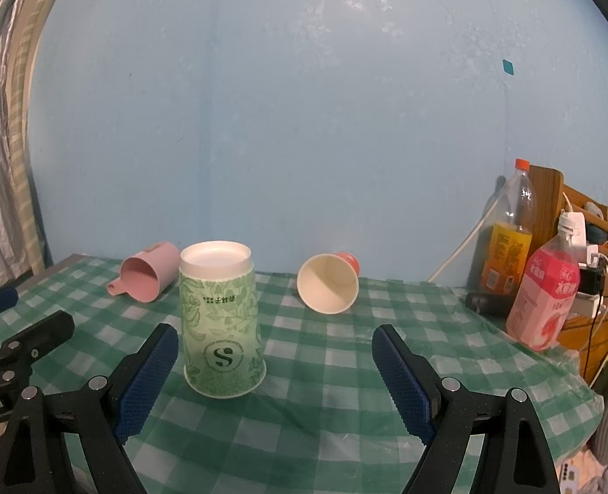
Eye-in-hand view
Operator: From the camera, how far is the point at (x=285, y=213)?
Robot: 450 mm
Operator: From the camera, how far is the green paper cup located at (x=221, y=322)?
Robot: 194 mm
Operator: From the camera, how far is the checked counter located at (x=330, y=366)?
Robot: 273 mm
